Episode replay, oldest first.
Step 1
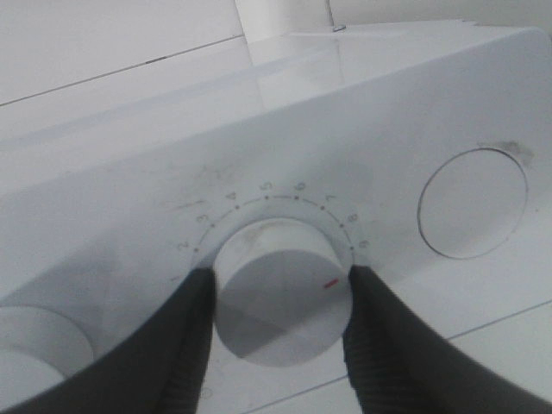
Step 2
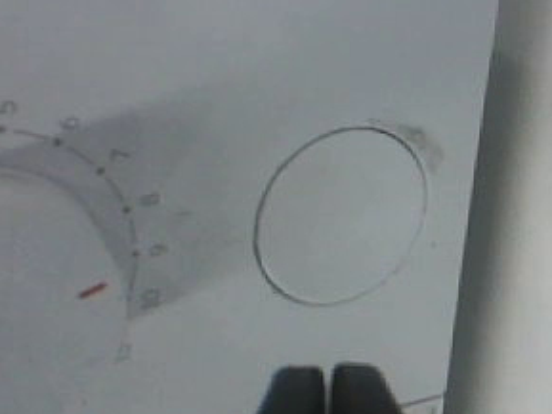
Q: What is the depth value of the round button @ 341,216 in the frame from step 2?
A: The round button @ 341,216 in the frame from step 2 lies at roughly 18.4 cm from the camera.
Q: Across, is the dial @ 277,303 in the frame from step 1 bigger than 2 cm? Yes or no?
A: yes
